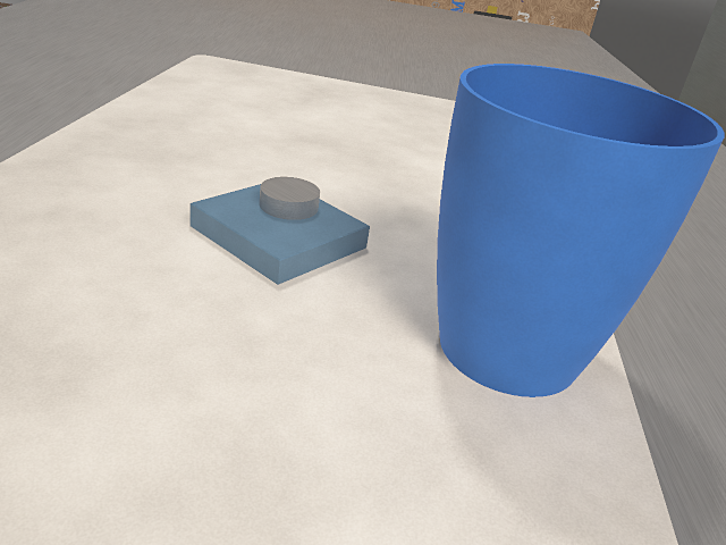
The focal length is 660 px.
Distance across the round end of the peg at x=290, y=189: 2.7 cm
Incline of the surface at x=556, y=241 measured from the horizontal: 85°
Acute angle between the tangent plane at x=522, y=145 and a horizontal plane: 89°
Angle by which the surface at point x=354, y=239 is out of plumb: 1°
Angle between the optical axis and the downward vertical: 59°
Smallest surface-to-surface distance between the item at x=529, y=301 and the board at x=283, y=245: 5.4 cm
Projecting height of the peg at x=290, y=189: 0.9 cm
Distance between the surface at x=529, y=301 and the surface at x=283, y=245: 11.2 cm
